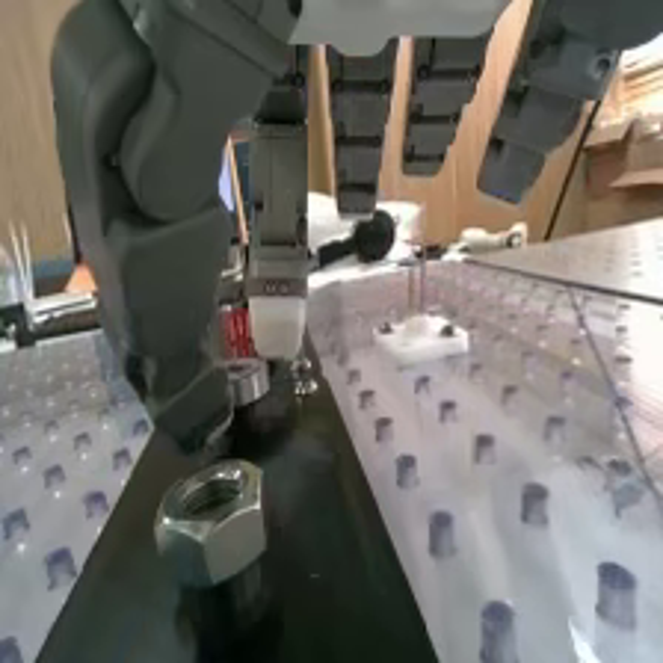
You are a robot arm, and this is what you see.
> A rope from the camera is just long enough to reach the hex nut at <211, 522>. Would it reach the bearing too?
No
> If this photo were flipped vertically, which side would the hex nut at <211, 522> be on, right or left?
Left
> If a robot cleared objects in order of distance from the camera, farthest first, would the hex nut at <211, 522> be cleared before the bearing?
No
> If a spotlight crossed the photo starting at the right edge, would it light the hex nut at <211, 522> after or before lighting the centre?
After
